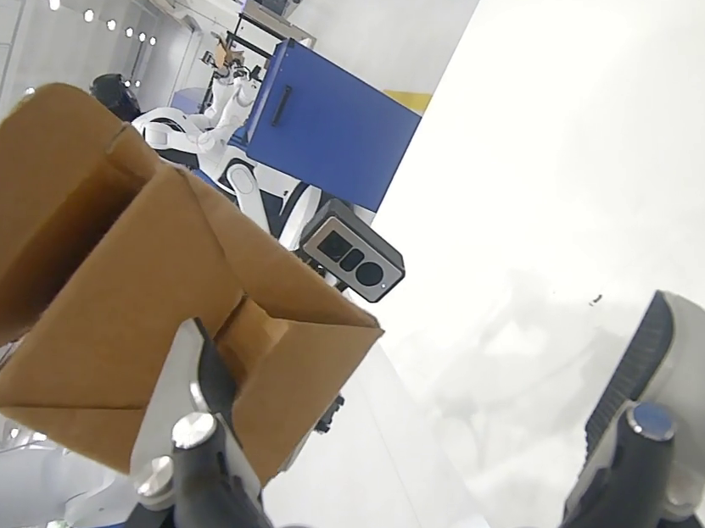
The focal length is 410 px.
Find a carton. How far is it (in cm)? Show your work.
Position in the image: (105, 271)
Edge pixels: (37, 430), (216, 190)
Size in the image = √((216 - 37)² + (430 - 190)²) = 299 px
True size ≈ 8.4 cm
Distance = focal length × true size / size in the image = 410 × 8.4 / 299 = 11.5 cm
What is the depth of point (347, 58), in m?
3.583
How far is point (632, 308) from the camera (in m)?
0.299
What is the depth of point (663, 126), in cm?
32.1
